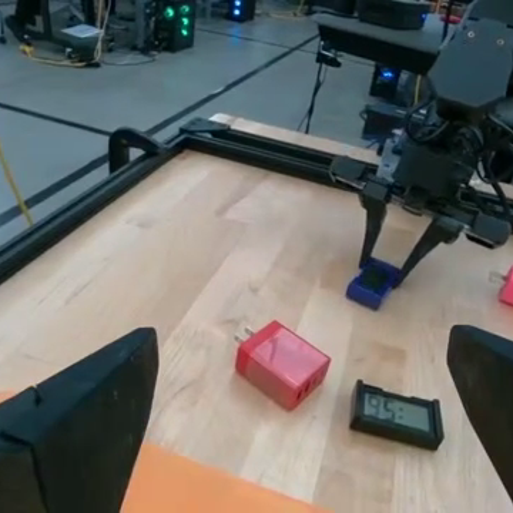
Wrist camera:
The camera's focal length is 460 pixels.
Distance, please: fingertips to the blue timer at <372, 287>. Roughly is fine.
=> 34 centimeters.
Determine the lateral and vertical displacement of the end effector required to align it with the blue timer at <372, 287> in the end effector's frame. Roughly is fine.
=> Right 10 centimeters, down 12 centimeters.
